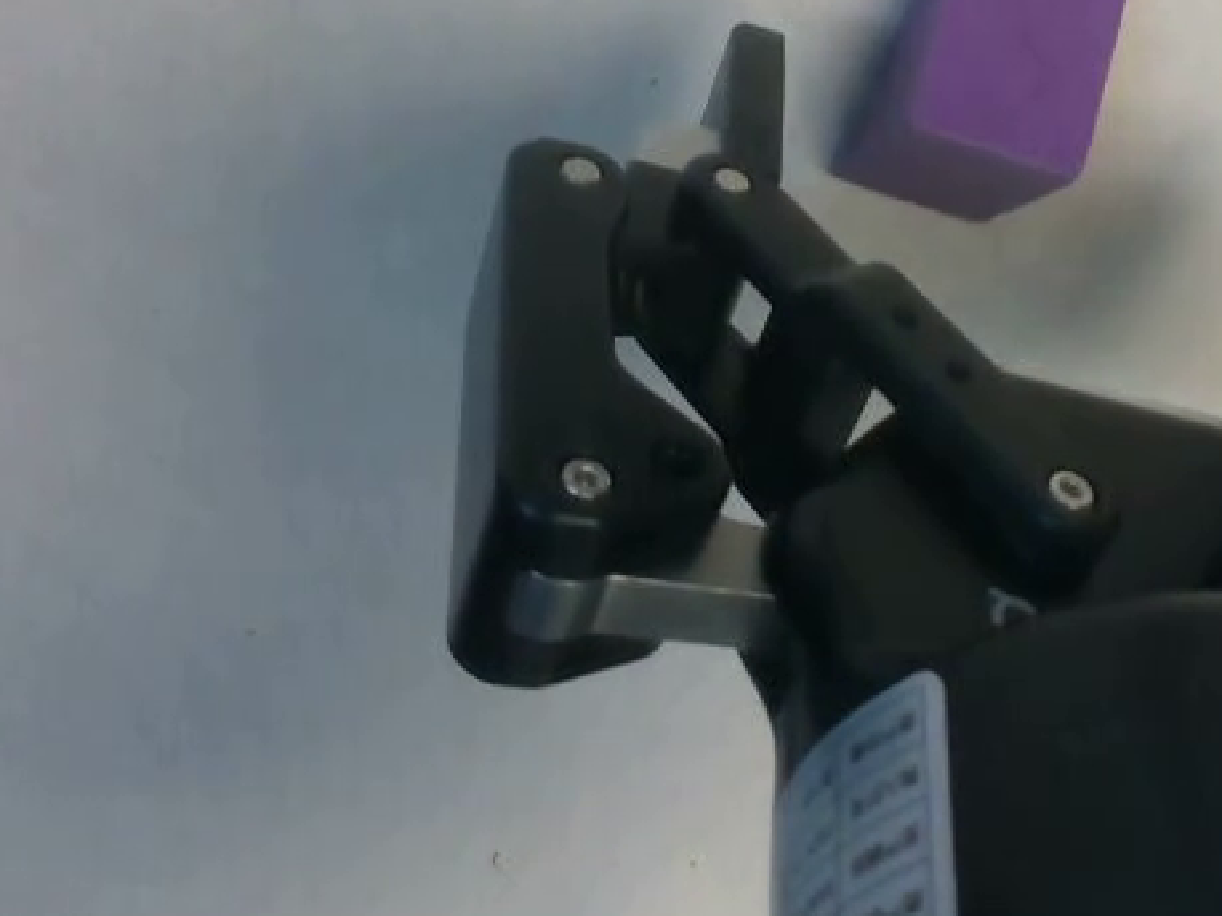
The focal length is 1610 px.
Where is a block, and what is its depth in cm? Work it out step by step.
Position in the image: (986, 41)
Opposite edges: (900, 16), (1102, 84)
Size in pixels = √((1102 - 900)² + (84 - 16)²) = 213 px
Actual size ≈ 3.4 cm
Distance from the camera = focal length · actual size / size in pixels = 1610 · 3.4 / 213 = 25.7 cm
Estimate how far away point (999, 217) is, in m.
0.28
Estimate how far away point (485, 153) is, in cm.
27.4
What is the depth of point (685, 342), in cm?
18.3
